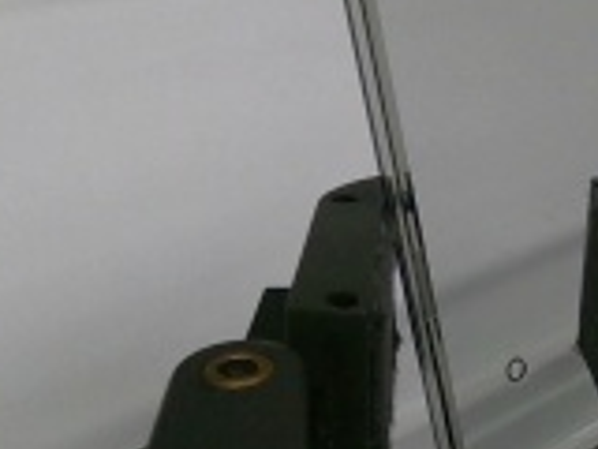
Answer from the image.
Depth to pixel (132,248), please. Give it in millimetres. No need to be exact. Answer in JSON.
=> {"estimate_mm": 165}
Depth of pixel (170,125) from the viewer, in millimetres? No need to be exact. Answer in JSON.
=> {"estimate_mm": 184}
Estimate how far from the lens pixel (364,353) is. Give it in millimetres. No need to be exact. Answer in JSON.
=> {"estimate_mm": 77}
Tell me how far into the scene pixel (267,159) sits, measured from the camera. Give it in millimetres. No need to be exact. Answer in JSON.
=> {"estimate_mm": 184}
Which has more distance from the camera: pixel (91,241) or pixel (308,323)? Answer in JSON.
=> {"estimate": "pixel (91,241)"}
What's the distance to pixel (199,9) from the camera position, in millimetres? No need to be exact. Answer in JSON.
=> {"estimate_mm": 206}
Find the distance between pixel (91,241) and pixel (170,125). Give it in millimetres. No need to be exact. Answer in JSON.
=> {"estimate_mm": 34}
